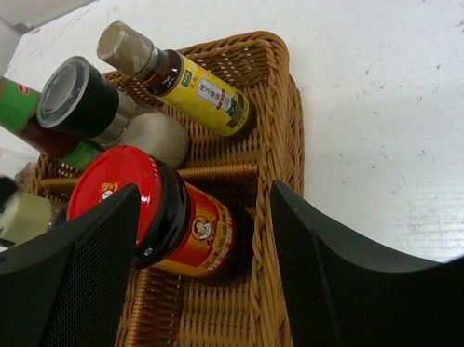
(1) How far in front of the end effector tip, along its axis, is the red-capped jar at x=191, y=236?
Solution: 1.5 centimetres
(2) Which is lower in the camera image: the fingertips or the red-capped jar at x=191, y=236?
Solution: the red-capped jar at x=191, y=236
